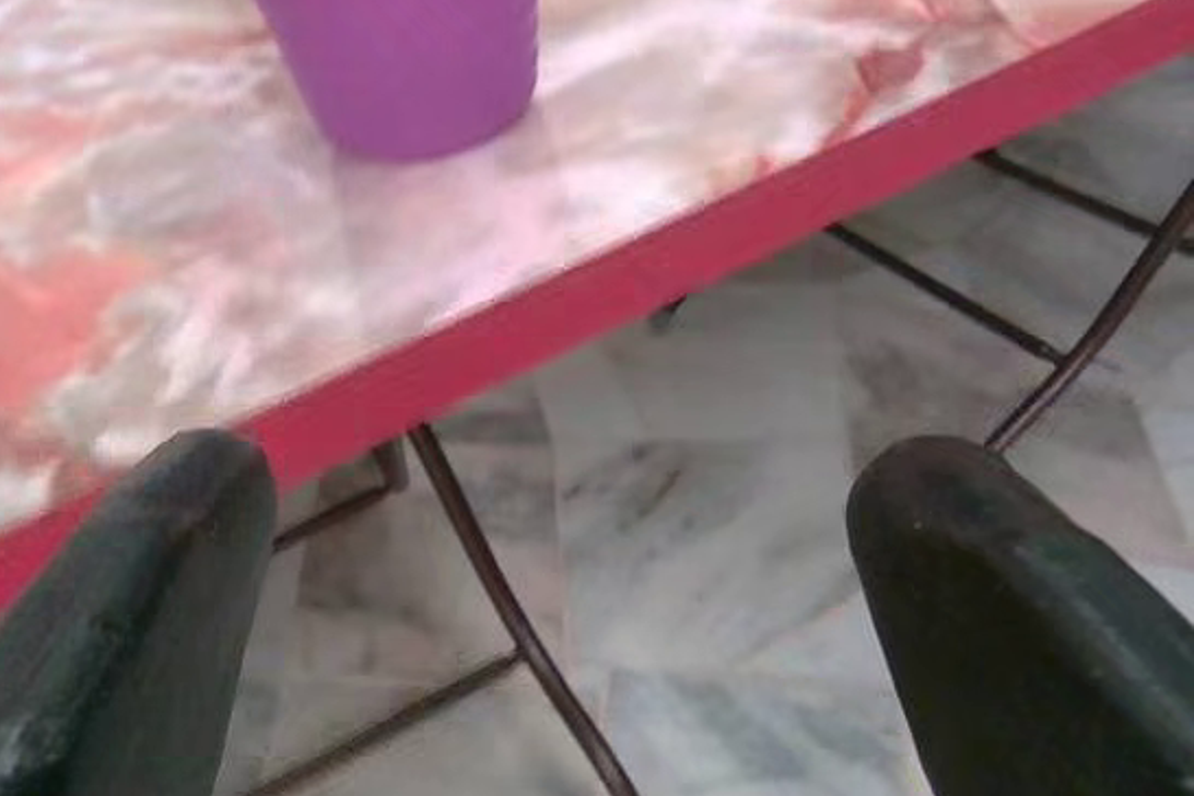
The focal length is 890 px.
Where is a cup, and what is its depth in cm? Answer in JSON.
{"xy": [385, 25], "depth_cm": 17.7}
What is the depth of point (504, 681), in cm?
90.3
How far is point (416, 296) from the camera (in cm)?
16.9
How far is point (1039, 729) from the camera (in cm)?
6.8
